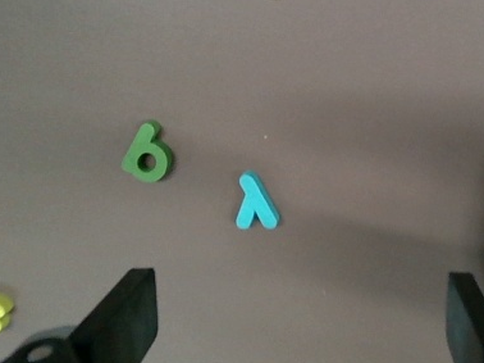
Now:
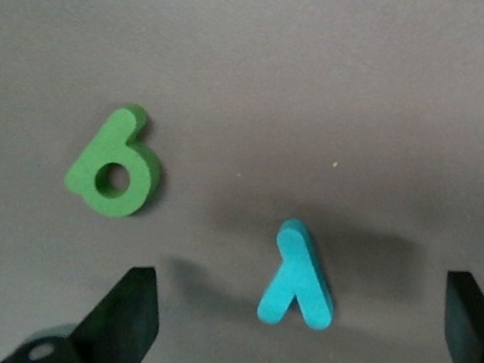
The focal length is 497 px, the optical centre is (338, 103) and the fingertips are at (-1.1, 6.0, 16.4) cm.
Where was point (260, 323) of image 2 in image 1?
[238, 229]
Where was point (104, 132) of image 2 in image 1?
[138, 137]
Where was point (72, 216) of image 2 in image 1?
[127, 185]
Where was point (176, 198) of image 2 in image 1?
[182, 167]
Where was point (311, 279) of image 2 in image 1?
[263, 202]
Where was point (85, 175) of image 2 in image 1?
[131, 161]
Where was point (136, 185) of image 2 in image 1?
[159, 163]
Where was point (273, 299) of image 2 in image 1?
[243, 216]
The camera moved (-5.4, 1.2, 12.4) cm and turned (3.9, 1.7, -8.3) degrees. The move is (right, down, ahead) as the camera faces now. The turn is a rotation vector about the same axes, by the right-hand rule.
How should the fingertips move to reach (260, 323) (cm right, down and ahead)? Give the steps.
Same point in image 1: (238, 229)
Lens distortion: small
Corrected for the turn = (238, 229) rotated by (-3.9, -1.7, 8.3) degrees = (200, 249)
Disparity in y = 249 - 323 = -74 px
Pixels from centre = 249 - 103 = 146 px
Depth = (focal length * move down - pixels from centre * move ahead) / disparity = (497 * 1.2 - 146 * 12.4) / (-74) = (596.4 - 1810.4) / (-74) = -1214 / (-74) = 16.4 cm
Right of the camera = (x - centre x) * depth / focal length = (260 - 338) * 16.4 / 497 = -2.6 cm
Down from the camera = (y - centre y) * depth / focal length = (323 - 103) * 16.4 / 497 = 7.3 cm
Offset = (right, down, depth) - fingertips = (-2.6, 7.3, 16.4) - (-1.1, 6.0, 16.4) = (-1.5, 1.3, 0.0) cm
Would the fingertips close on that exact spot? maybe
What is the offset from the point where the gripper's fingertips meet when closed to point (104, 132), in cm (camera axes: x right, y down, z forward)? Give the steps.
Same point in image 1: (138, 137)
Lens distortion: small, but the shift is too small to rely on once the turn is undone
Depth by eye: about 14.9 cm
Right of the camera = (x - centre x) * depth / focal length = (104 - 338) * 14.9 / 497 = -7.0 cm
Down from the camera = (y - centre y) * depth / focal length = (132 - 103) * 14.9 / 497 = 0.9 cm
Offset = (right, down, depth) - fingertips = (-7.0, 0.9, 14.9) - (-1.1, 6.0, 16.4) = (-5.9, -5.1, -1.5) cm
Would the fingertips close on that exact spot? no
